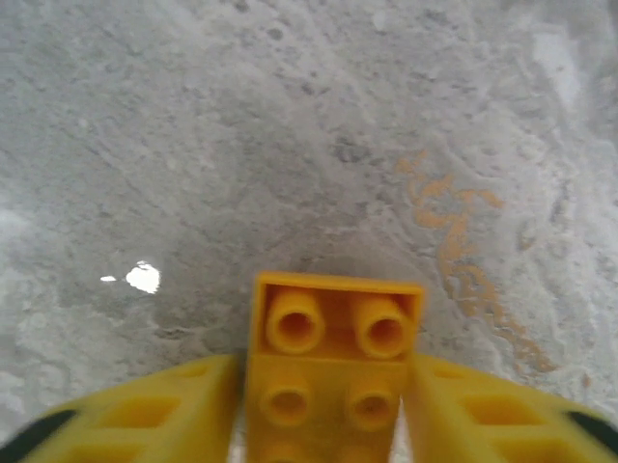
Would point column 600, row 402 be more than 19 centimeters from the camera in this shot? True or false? False.
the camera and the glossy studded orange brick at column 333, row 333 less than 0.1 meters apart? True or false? True.
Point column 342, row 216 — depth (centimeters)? 8.6 centimeters from the camera.
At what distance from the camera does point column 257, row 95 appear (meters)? The camera is 0.078 meters from point column 257, row 95.
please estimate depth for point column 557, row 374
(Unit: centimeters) That's 10.0 centimeters.
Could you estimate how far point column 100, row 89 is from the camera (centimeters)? I'd estimate 7.6 centimeters.
